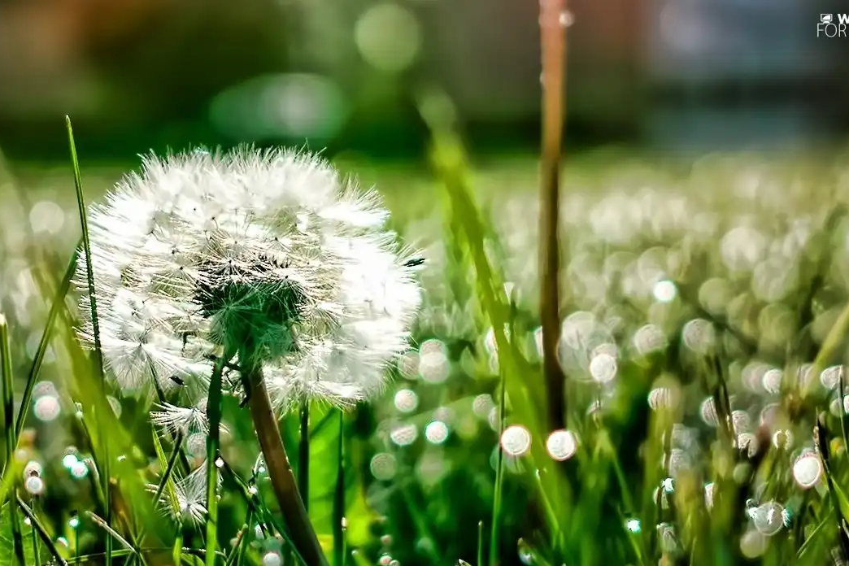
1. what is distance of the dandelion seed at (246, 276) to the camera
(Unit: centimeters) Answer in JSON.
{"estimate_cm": 27.5}
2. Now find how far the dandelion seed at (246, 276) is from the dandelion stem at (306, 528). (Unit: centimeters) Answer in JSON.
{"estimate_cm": 3.4}
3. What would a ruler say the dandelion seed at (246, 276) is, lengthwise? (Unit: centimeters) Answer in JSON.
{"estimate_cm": 4.5}
